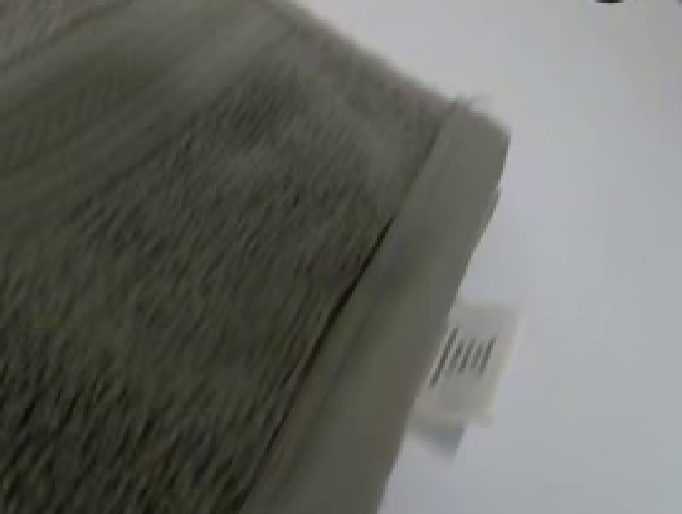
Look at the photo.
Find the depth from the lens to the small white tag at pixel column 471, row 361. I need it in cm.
Approx. 25.6 cm.
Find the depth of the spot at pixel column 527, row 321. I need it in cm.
Approx. 28.1 cm.
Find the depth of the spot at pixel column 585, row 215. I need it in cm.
Approx. 33.9 cm.
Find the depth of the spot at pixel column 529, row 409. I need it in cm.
Approx. 25.7 cm.
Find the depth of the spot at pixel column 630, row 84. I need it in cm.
Approx. 44.2 cm.
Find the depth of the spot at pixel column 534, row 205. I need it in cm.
Approx. 32.3 cm.
